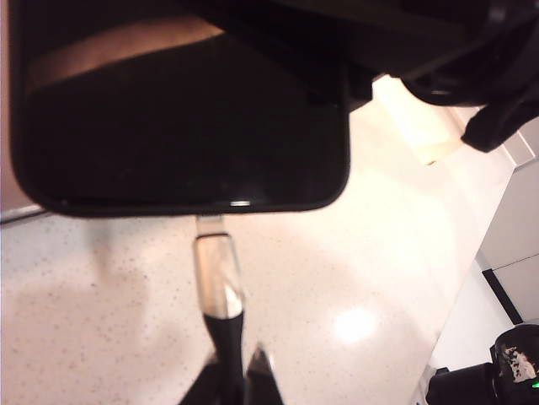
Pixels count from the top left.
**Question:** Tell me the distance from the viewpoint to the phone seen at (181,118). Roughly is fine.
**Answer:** about 88 millimeters

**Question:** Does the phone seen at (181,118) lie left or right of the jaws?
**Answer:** left

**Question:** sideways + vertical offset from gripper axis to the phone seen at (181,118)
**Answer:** left: 13 millimeters, up: 54 millimeters

